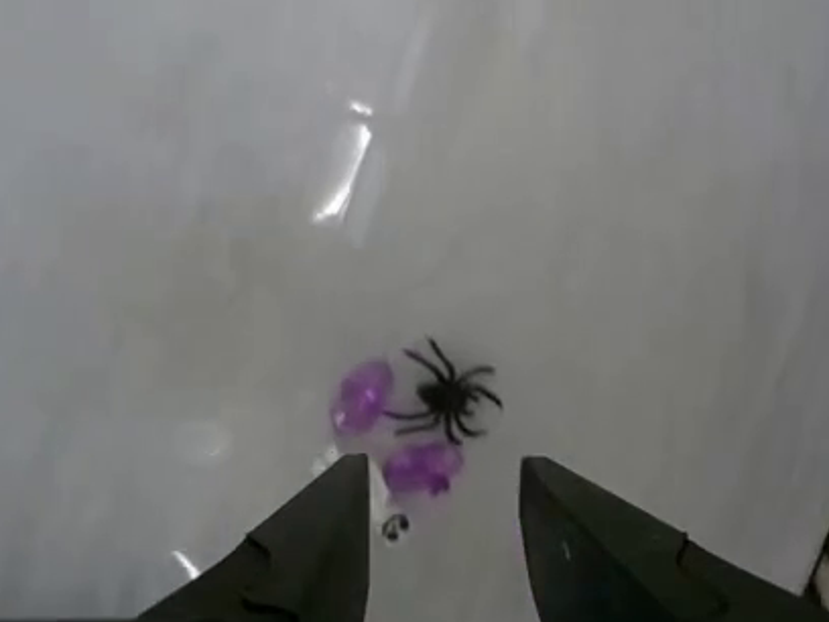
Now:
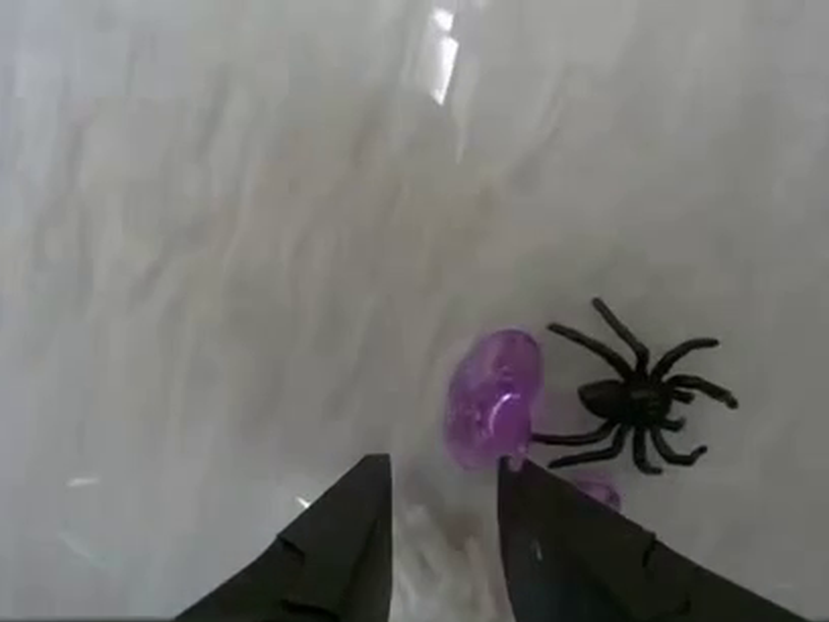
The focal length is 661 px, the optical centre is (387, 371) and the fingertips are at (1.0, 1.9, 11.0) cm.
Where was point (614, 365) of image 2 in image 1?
[437, 376]
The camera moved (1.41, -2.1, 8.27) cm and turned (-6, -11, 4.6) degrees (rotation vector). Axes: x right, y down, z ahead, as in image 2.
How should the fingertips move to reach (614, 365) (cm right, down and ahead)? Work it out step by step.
In image 1: (437, 376)
Lens distortion: small
With the camera's turn undone = (437, 376) rotated by (6, 11, -4.6) degrees = (566, 296)
Shift in y = 296 - 365 = -69 px
Pixels from centre = 296 - 371 = -75 px
Depth = (focal length * move down - pixels from centre * move ahead) / shift = (661 * (-2.1) - (-75) * 8.27) / (-69) = (-1388.1 - (-620.25)) / (-69) = -767.85 / (-69) = 11.1 cm
Right of the camera = (x - centre x) * depth / focal length = (614 - 387) * 11.1 / 661 = 3.8 cm
Down from the camera = (y - centre y) * depth / focal length = (365 - 371) * 11.1 / 661 = -0.1 cm
From the fingertips = (right, down, depth) - fingertips = (3.8, -0.1, 11.1) - (1.0, 1.9, 11.0) = (2.8, -2.0, 0.1) cm
Between the fingers? maybe
